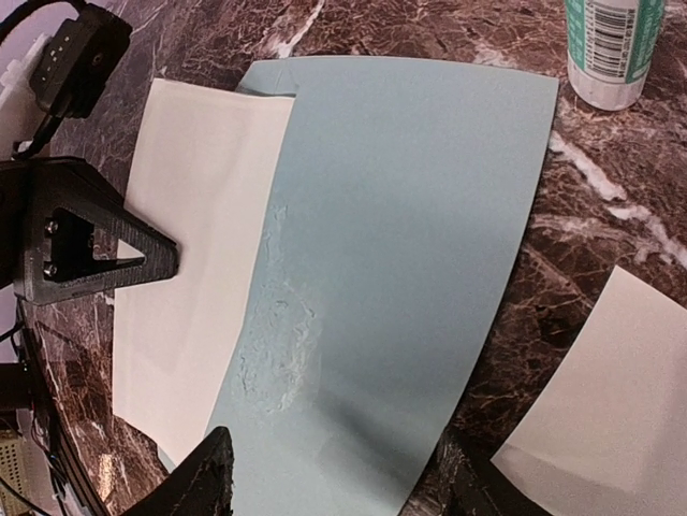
> how to center the jaws on the small glue stick at pixel 612,32? left or right, up or down, how much
I need it in centimeters.
Right by 5.5 centimeters, up by 10.7 centimeters.
> Is the sheet at pixel 597,446 positioned to the left or right of the gripper in this frame?
Right.
